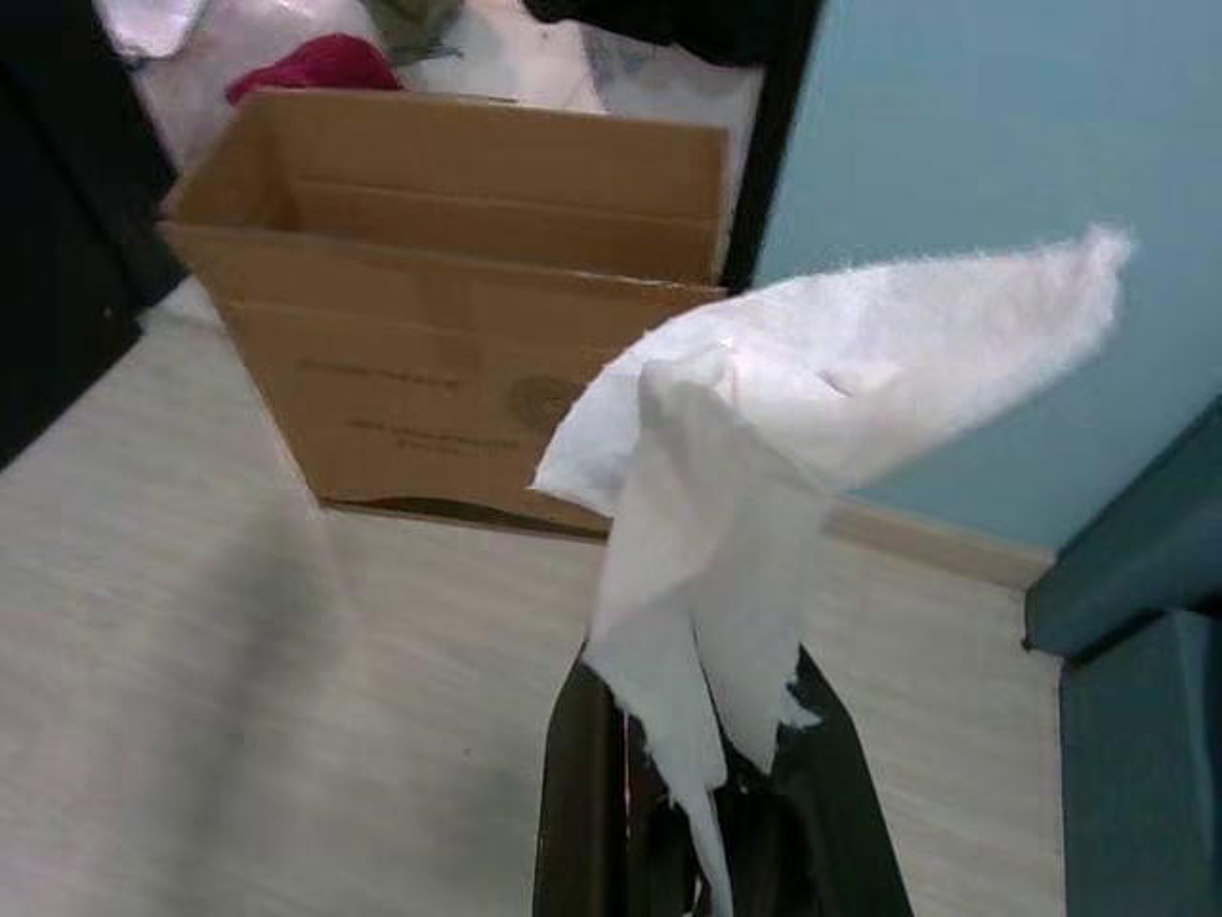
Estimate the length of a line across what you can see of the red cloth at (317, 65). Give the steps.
True size: about 20.9 cm
Endpoints: (246, 72), (385, 60)
Size in pixels = sqrt((385 - 246)^2 + (72 - 60)^2) = 140 px
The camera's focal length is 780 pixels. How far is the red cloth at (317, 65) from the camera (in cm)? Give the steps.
Distance = focal length * true size / size in pixels = 780 * 20.9 / 140 = 116.4 cm
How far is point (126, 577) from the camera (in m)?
0.837
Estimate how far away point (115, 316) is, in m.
0.990
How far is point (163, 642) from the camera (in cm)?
80.3
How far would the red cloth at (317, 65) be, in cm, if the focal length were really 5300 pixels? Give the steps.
Distance = focal length * true size / size in pixels = 5300 * 20.9 / 140 = 791.2 cm
